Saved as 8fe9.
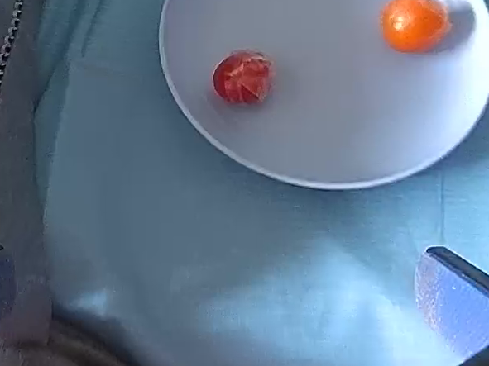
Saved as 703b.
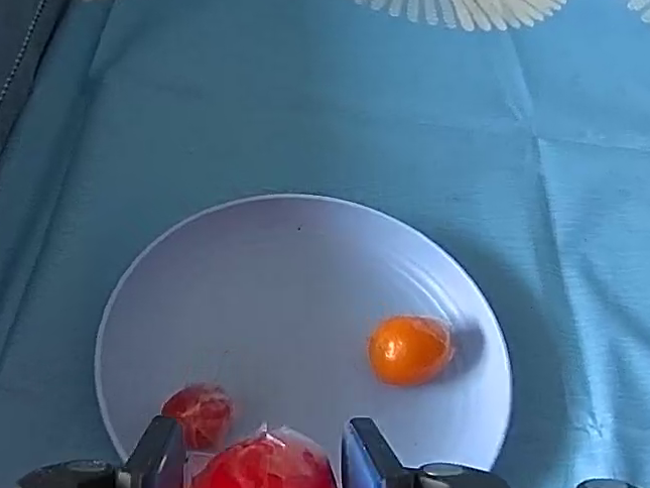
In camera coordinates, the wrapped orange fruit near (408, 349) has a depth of 344 mm.
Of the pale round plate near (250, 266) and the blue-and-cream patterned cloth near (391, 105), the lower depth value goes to the pale round plate.
